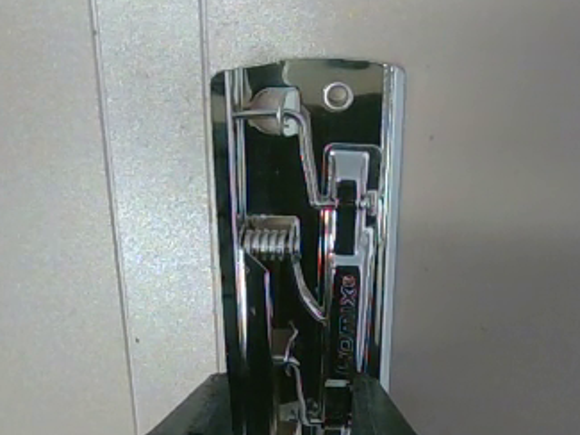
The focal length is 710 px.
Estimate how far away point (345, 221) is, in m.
0.131
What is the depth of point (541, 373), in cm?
14.5
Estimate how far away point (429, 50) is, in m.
0.124
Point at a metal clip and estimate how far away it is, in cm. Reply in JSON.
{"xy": [306, 129], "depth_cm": 12.6}
